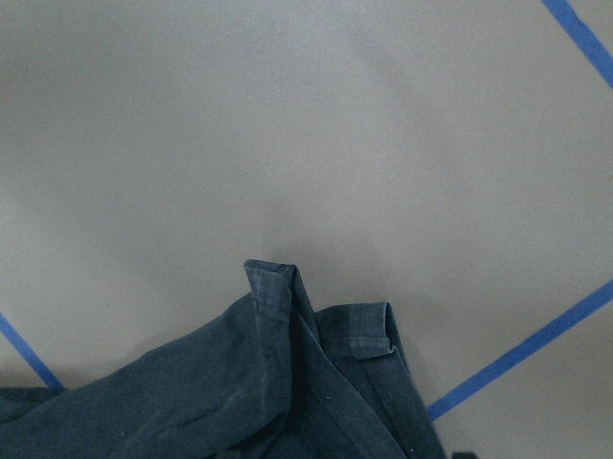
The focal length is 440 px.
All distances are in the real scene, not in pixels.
Q: I'd like to know the distance between the point at (318, 326) and the point at (139, 430). Round it.
A: about 0.13 m
Q: camera to the point at (215, 160) distance pls
Round it.
A: about 0.28 m
Q: Please tell me the depth of the point at (334, 402) as seen from the camera. Round it.
A: about 0.26 m
Q: How far from the point at (233, 218) is the point at (579, 360)? Round it.
A: about 0.23 m
Q: What depth would a depth sensor at the camera report for the point at (318, 326)? Round it.
A: about 0.27 m
Q: distance from camera to the point at (327, 433)? Round it.
A: about 0.26 m
Q: Tell me the distance from the viewpoint to the point at (233, 218). Round it.
A: about 0.28 m
Q: If I'm looking through this camera, how far away is the point at (579, 360)? Round it.
A: about 0.26 m
